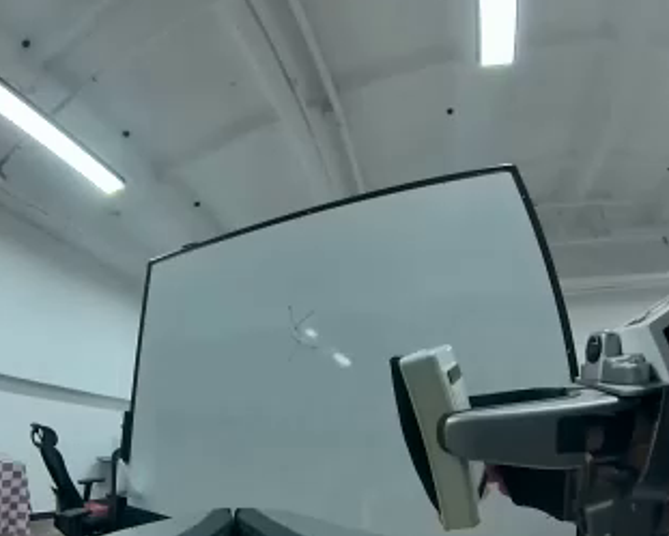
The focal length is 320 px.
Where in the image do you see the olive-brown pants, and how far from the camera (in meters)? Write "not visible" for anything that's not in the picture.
not visible
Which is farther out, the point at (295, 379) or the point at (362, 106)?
The point at (362, 106), I'd say.
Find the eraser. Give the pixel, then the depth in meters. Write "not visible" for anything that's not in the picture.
(429, 433), 0.174 meters
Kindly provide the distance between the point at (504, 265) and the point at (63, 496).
Estimated: 2.698 meters.
